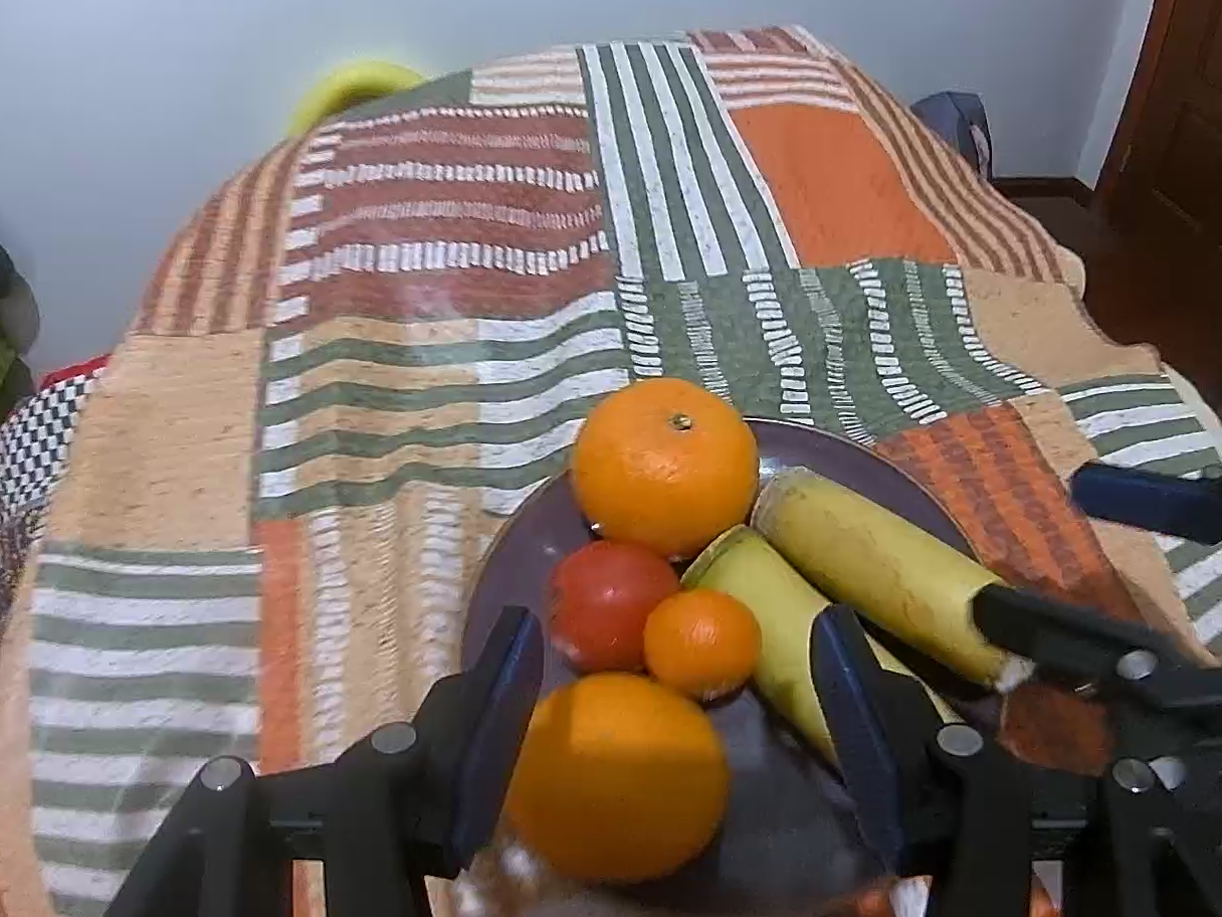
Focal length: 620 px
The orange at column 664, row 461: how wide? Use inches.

Something like 2.5 inches.

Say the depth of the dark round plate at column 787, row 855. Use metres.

Looks like 0.158 metres.

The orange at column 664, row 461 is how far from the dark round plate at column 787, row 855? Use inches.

Roughly 5.2 inches.

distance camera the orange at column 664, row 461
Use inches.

Approximately 7.9 inches.

